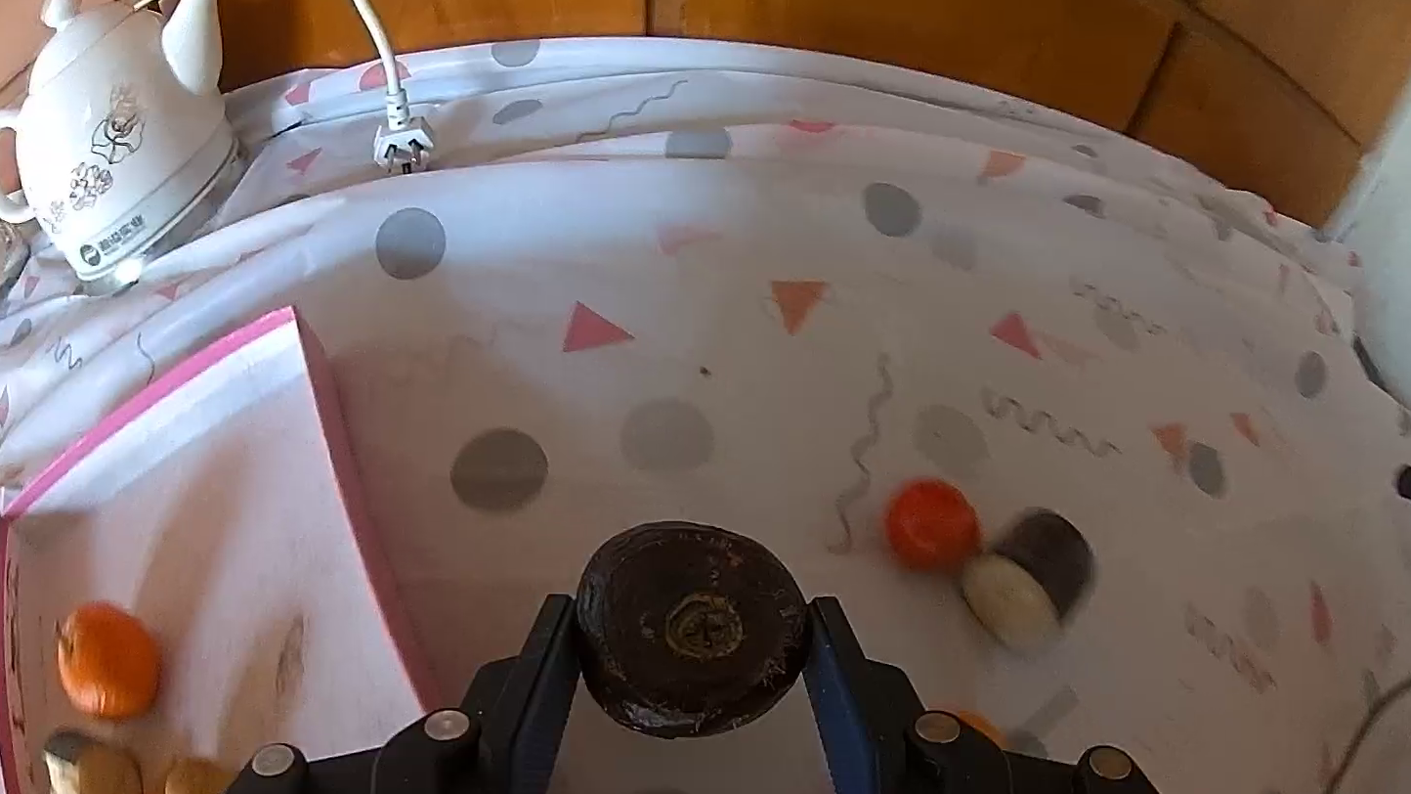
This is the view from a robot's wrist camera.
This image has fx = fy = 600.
To grasp the dark brown round fruit at column 691, row 620, what opening width is needed?
Close to 0.041 m.

From where this photo was taken, how far away is the dark brown round fruit at column 691, row 620?
Around 0.105 m.

Compute the depth of the small red fruit at column 929, row 523 in camera coordinates.
Looks like 0.166 m.

